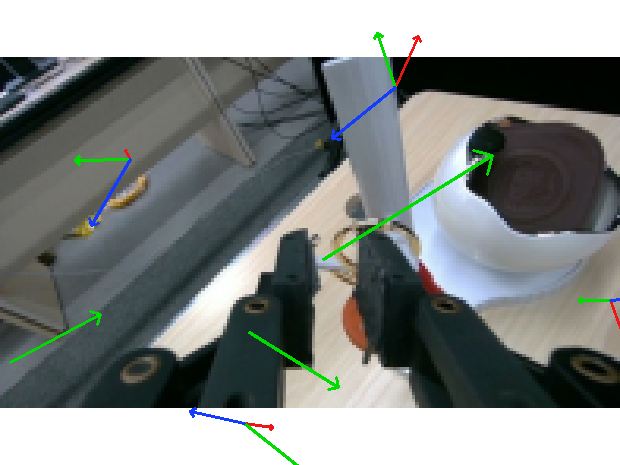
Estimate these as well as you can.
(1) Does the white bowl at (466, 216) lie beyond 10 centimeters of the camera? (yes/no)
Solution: Yes
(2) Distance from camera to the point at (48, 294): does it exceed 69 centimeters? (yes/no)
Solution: Yes
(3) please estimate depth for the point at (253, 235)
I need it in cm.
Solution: 141 centimeters
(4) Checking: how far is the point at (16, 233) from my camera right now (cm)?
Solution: 120 centimeters
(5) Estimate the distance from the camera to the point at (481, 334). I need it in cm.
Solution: 6 centimeters
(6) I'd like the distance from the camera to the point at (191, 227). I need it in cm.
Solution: 157 centimeters
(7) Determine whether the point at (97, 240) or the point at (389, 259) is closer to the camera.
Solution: The point at (389, 259)
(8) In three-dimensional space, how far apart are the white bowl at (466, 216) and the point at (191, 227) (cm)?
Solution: 151 centimeters
